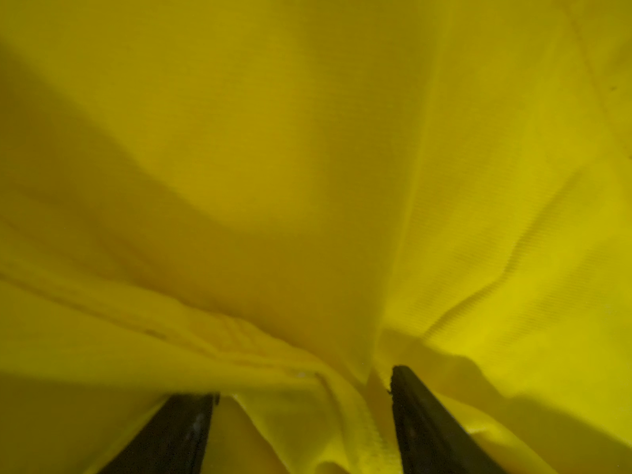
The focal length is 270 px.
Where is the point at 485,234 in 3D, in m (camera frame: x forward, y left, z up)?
(0.103, -0.062, 0.001)

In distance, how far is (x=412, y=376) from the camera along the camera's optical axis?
0.090m

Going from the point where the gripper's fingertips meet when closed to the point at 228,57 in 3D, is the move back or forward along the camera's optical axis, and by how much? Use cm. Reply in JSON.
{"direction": "back", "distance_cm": 2.2}

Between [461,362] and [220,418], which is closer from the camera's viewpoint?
[220,418]

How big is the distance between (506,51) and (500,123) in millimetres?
19

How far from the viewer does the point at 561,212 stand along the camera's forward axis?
0.105 meters

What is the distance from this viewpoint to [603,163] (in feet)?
0.332

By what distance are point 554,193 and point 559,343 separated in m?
0.066

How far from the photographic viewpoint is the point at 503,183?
98mm

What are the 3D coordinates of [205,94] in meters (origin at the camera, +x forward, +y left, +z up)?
(0.075, 0.033, 0.039)

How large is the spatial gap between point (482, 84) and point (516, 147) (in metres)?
0.024

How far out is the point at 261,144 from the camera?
0.274ft

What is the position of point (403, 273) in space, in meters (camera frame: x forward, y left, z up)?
(0.107, -0.034, -0.013)

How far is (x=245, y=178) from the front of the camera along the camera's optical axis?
86 mm

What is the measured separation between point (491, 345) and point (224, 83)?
0.464 feet

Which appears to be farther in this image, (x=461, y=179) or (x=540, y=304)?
(x=540, y=304)

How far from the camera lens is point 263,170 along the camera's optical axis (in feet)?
0.282

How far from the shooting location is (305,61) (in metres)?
0.077

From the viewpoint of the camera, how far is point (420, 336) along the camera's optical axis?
0.382 feet

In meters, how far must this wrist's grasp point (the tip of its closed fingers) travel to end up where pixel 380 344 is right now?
0.041

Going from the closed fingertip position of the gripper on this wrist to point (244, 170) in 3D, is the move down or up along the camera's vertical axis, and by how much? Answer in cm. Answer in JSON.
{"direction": "up", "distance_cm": 7.0}

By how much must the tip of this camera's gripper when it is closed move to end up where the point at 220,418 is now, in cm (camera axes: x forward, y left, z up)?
(0.3, 2.9, -1.5)

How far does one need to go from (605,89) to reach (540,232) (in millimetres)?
45

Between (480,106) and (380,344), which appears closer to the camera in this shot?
(480,106)
